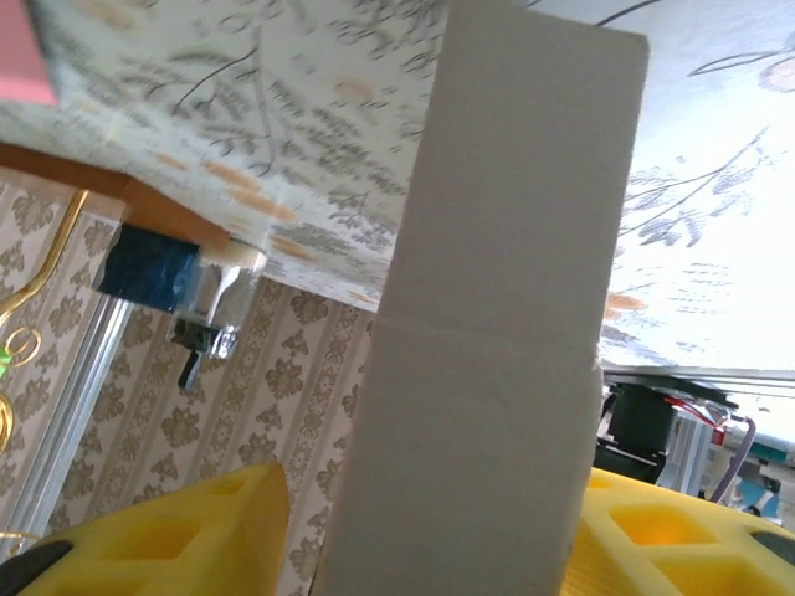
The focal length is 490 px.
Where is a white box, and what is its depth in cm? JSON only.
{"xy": [508, 250], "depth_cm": 6.0}
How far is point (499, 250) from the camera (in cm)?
6.0
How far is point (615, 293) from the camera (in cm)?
22.8
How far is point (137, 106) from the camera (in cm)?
18.3
